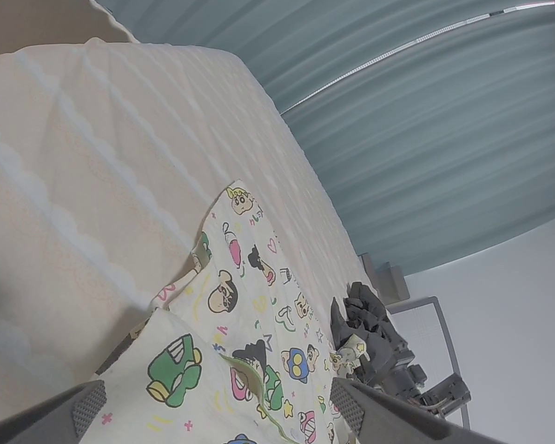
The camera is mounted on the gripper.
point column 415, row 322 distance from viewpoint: 1648 millimetres.
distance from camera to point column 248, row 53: 1143 millimetres.
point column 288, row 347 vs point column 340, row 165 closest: Point column 288, row 347.
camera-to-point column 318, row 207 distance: 899 millimetres.
